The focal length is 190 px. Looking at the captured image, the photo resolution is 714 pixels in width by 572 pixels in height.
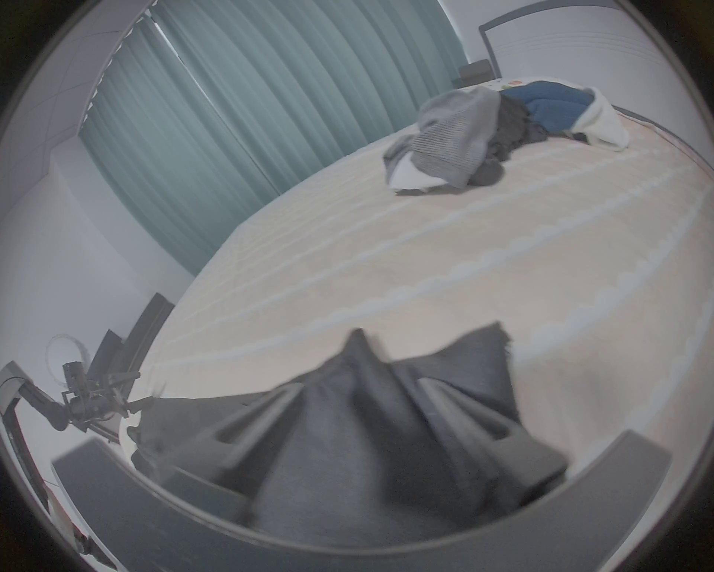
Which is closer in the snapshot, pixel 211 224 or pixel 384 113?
pixel 384 113

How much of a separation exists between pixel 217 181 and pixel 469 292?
6.344 feet

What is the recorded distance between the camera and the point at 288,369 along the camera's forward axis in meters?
0.17

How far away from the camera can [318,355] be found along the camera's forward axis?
0.16 metres

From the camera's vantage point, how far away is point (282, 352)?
0.18 metres

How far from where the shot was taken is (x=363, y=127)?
43.09 inches

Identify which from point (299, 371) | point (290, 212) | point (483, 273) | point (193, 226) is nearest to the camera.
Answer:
point (483, 273)

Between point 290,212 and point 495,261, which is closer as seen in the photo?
point 495,261

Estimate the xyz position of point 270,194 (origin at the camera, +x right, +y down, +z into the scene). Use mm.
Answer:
(-712, -747, 1413)

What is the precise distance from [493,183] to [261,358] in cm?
35.4

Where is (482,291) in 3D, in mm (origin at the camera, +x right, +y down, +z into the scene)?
(93, 4, 127)

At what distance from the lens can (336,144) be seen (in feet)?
3.84

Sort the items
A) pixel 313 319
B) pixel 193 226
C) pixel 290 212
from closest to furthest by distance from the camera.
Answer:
1. pixel 313 319
2. pixel 290 212
3. pixel 193 226

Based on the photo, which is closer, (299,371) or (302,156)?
(299,371)

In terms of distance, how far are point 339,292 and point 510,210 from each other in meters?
0.20

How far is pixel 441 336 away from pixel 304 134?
1.54 meters

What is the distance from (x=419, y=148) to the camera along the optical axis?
0.20 metres

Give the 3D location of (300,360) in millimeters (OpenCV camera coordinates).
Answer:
(-51, 68, 166)

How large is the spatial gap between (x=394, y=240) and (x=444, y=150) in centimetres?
12.7

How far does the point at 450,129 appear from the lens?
0.18 metres

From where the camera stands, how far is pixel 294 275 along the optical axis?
27.6cm

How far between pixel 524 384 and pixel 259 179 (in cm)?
176.5

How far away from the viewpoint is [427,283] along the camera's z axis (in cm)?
15.5
